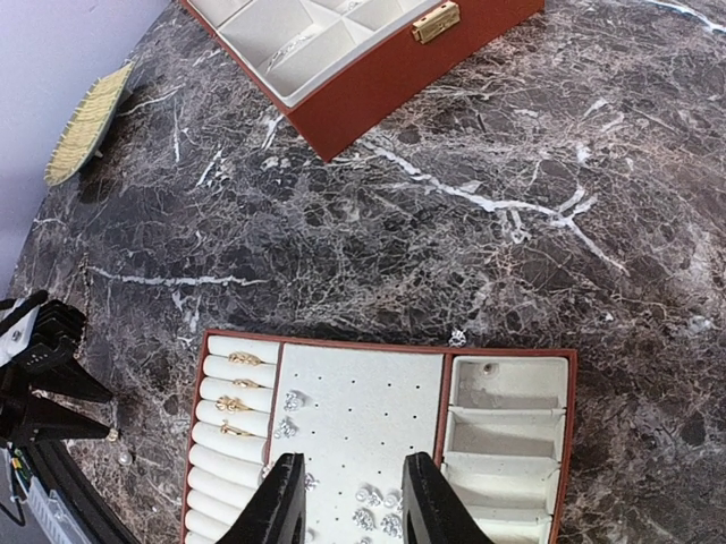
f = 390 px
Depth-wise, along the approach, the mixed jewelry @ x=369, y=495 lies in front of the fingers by 4.0cm.
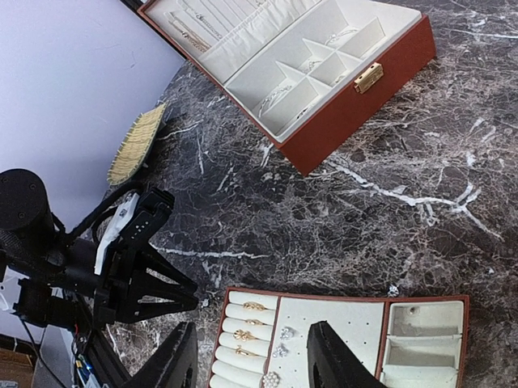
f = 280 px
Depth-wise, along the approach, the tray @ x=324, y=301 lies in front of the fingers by 8.4cm.
